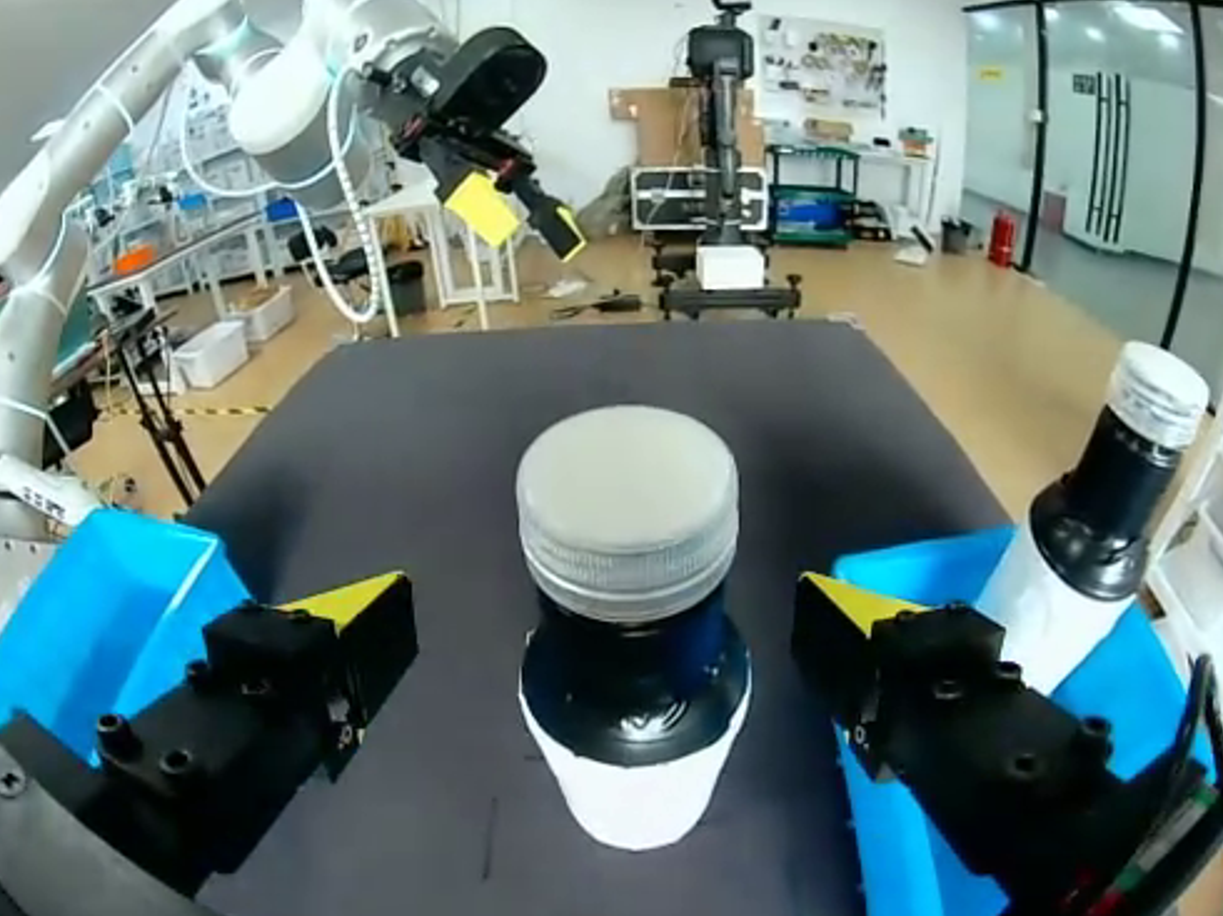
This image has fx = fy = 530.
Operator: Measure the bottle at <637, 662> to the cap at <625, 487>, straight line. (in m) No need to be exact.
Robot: 0.04 m
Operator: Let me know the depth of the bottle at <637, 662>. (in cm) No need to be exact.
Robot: 9 cm
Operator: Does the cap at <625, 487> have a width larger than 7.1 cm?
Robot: no
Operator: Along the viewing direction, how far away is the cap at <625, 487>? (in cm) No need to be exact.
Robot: 9 cm
